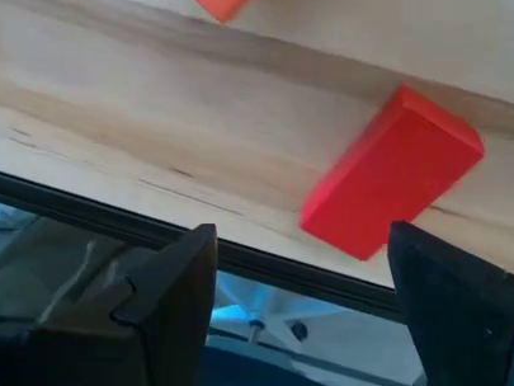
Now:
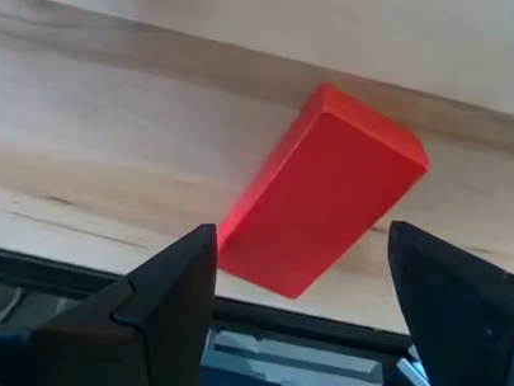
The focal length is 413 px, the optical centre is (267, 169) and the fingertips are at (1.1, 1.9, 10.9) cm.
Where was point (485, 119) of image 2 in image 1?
out of view
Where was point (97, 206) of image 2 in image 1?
[210, 179]
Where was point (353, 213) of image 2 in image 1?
[419, 190]
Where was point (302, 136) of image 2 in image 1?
[385, 125]
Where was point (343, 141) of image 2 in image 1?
[416, 130]
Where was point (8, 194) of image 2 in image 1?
[139, 165]
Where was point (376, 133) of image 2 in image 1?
[443, 125]
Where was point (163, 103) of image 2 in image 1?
[275, 98]
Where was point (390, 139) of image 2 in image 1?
[454, 130]
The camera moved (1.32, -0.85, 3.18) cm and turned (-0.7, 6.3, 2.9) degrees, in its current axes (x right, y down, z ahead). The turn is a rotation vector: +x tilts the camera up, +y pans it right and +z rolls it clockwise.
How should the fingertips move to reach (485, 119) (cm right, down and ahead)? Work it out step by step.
In image 1: out of view, so can't triangulate
Estimated depth ≈ 10.2 cm
Right of the camera = (x − centre x) × depth / focal length = (485 − 267) × 10.2 / 413 = 5.4 cm
Down from the camera = (y − centre y) × depth / focal length = (119 − 169) × 10.2 / 413 = -1.2 cm
From the fingertips = (right, down, depth) − fingertips = (5.4, -1.2, 10.2) − (1.1, 1.9, 10.9) = (4.3, -3.1, -0.7) cm
Between the fingers? no
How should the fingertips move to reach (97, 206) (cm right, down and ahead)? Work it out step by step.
In image 1: (210, 179)
Lens distortion: small
With the camera's turn undone = (210, 179) rotated by (0.7, -6.3, -2.9) degrees = (163, 178)
Disparity in x = 163 − 97 = 66 px
Pixels from centre = 163 − 267 = -104 px
Depth = (focal length × move right − pixels from centre × move ahead) / disparity = (413 × 1.32 − (-104) × 3.18) / 66 = (545.16 − (-330.72)) / 66 = 875.88 / 66 = 13.3 cm
Right of the camera = (x − centre x) × depth / focal length = (97 − 267) × 13.3 / 413 = -5.5 cm
Down from the camera = (y − centre y) × depth / focal length = (206 − 169) × 13.3 / 413 = 1.2 cm
From the fingertips = (right, down, depth) − fingertips = (-5.5, 1.2, 13.3) − (1.1, 1.9, 10.9) = (-6.6, -0.7, 2.4) cm
Between the fingers? no
